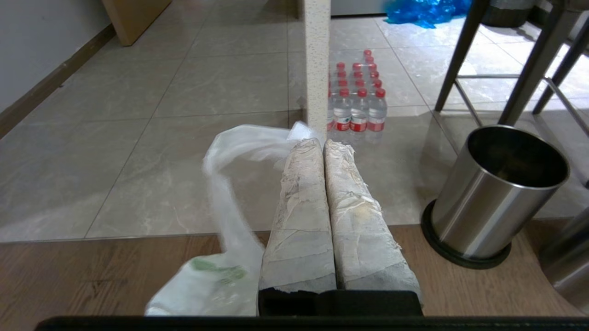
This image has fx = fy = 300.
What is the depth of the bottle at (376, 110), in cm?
104.7
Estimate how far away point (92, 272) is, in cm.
79.7
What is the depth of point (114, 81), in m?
1.570
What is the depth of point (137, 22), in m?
1.997
